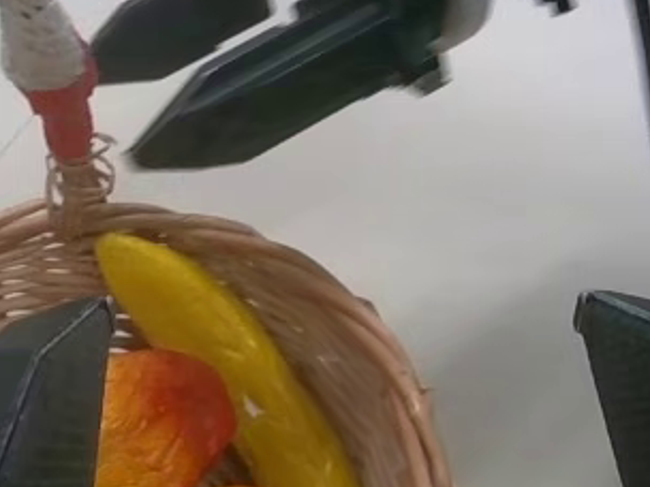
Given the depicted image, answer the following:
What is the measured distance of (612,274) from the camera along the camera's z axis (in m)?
0.381

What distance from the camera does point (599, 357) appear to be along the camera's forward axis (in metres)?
0.103

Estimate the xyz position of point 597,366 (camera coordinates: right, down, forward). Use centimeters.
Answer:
(3.2, 1.5, 10.4)

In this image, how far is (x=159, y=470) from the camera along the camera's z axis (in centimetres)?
23.8

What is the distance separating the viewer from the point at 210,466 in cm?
26.2

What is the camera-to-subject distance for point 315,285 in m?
0.269

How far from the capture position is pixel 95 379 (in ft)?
0.300

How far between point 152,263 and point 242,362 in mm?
45

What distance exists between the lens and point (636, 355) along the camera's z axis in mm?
93

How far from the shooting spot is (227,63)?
0.673 ft

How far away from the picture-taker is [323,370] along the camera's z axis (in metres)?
0.274

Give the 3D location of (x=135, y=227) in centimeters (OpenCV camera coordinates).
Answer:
(-6.4, -0.5, 28.1)

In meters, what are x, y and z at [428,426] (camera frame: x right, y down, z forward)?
(0.027, 0.049, 0.228)

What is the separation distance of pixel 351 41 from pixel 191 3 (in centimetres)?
9.0

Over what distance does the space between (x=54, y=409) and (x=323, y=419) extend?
0.676ft

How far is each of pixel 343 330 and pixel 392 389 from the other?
31mm
